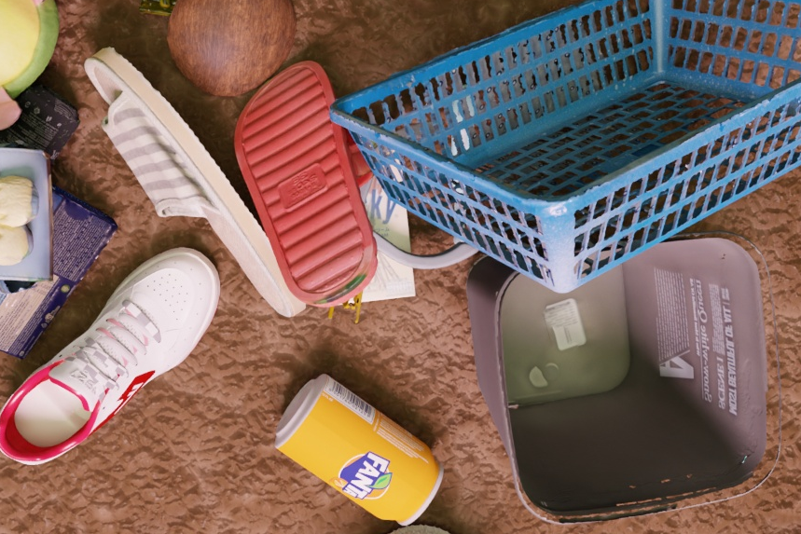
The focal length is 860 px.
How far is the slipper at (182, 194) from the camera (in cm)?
71.9
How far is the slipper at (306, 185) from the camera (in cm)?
69.5
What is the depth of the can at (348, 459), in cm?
77.0
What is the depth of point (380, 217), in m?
0.755
